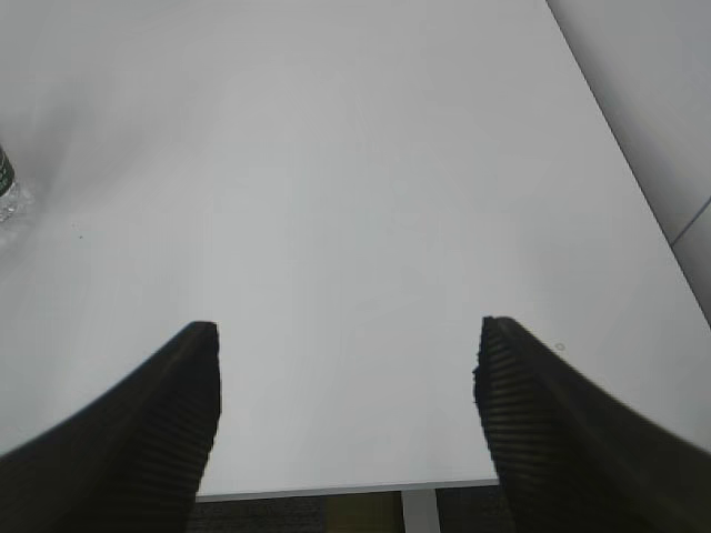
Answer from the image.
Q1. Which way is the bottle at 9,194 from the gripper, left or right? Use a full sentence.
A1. With the gripper as reference, the bottle at 9,194 sits to the left.

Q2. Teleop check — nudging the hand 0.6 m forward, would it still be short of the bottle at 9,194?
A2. Nope.

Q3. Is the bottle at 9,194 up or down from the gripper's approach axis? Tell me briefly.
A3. It's down.

